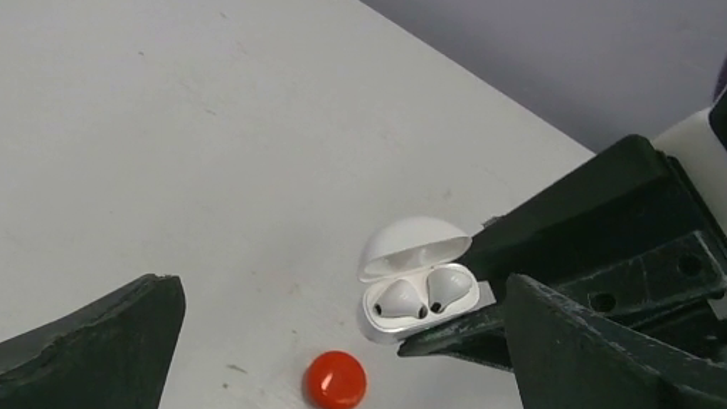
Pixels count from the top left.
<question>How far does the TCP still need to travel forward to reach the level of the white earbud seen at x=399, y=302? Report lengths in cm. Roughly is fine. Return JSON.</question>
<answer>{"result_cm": 3}</answer>
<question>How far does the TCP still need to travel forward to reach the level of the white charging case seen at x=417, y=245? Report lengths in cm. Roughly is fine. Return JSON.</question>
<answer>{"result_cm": 4}</answer>
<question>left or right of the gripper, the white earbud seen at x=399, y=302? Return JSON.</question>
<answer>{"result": "right"}</answer>
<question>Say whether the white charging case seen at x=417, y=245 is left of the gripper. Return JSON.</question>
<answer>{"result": false}</answer>
